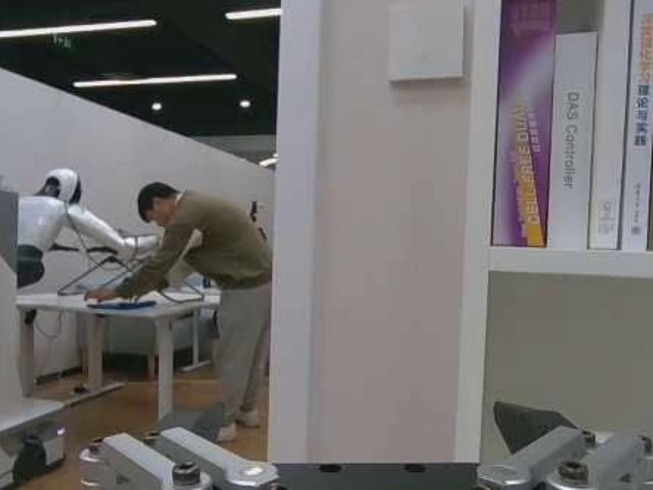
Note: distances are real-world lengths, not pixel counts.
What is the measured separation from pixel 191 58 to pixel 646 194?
6763 millimetres

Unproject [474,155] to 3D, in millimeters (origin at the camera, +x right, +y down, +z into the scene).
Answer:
(107, -65, 424)

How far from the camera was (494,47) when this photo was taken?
0.418m

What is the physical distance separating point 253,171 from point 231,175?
1.503ft

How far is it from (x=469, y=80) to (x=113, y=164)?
4.418 meters

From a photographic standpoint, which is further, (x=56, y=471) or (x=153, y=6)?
(x=153, y=6)

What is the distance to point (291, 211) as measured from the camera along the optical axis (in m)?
0.717

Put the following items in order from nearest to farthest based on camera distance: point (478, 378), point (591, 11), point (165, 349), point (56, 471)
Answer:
1. point (478, 378)
2. point (591, 11)
3. point (56, 471)
4. point (165, 349)

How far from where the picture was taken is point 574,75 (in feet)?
1.517

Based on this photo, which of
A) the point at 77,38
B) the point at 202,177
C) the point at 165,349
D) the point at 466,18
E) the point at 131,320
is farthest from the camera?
the point at 77,38

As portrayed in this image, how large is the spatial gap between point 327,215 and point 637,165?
364 millimetres

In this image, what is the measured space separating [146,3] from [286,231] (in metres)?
5.928

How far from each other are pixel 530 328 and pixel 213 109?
6368 mm

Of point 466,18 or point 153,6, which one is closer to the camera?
point 466,18

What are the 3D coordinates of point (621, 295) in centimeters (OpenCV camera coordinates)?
(31.2, 5.3, 60.9)

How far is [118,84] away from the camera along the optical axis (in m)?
6.740

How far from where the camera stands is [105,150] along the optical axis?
179.44 inches

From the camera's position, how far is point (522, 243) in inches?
18.58

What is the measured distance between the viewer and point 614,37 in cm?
44.9

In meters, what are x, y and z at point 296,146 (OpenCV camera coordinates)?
(-0.038, -0.120, 0.717)

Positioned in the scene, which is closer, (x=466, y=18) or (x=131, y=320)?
(x=466, y=18)

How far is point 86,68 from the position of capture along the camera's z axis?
6.846 metres

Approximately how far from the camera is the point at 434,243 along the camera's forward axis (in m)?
0.677
